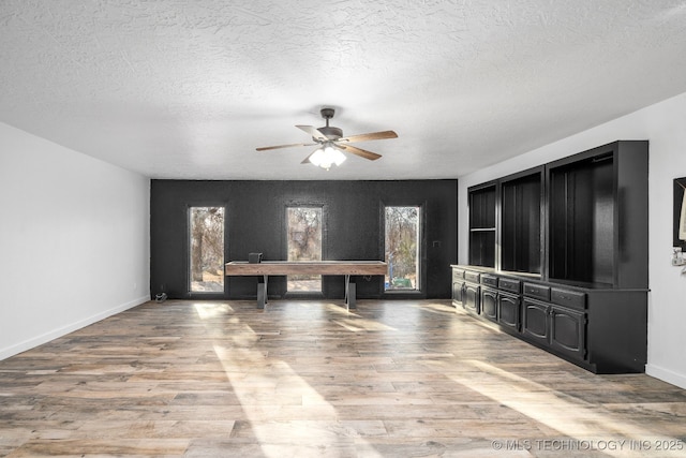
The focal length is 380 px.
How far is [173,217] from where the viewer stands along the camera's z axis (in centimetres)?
741

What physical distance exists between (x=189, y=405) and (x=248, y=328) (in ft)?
7.77

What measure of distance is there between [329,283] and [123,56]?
5687mm

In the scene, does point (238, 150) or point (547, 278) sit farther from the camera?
point (238, 150)

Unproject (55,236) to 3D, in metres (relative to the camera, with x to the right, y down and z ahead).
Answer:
(-3.50, 0.09, 4.68)

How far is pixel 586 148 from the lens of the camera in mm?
4113

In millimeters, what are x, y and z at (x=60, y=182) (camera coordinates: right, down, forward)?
(-3497, -571, 4766)

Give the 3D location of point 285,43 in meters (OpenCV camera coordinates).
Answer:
(-0.33, -1.05, 2.18)

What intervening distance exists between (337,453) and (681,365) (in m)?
2.93

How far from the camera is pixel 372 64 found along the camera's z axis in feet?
8.07

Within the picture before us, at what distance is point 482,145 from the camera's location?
15.7 feet

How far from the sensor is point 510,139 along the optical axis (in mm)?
4504

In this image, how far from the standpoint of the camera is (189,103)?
3.18 metres

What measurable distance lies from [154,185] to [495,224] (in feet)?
20.3

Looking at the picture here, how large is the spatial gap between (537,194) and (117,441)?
17.2ft

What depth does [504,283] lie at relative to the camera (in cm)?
497

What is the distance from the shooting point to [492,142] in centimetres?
461

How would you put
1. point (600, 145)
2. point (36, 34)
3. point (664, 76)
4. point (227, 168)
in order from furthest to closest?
1. point (227, 168)
2. point (600, 145)
3. point (664, 76)
4. point (36, 34)

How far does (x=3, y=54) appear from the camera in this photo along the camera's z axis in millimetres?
2299

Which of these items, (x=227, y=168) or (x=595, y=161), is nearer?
(x=595, y=161)

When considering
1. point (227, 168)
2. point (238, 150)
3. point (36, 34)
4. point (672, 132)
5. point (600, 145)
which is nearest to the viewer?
point (36, 34)

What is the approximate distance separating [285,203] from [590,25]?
239 inches

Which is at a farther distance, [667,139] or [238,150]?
[238,150]
